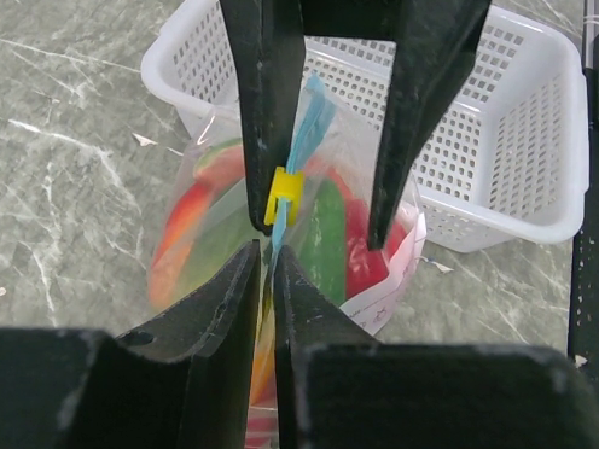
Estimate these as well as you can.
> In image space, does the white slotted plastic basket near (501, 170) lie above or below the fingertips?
above
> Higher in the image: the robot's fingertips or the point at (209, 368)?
the robot's fingertips
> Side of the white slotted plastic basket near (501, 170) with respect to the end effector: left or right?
right
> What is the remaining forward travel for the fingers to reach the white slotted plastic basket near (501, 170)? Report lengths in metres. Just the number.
0.23
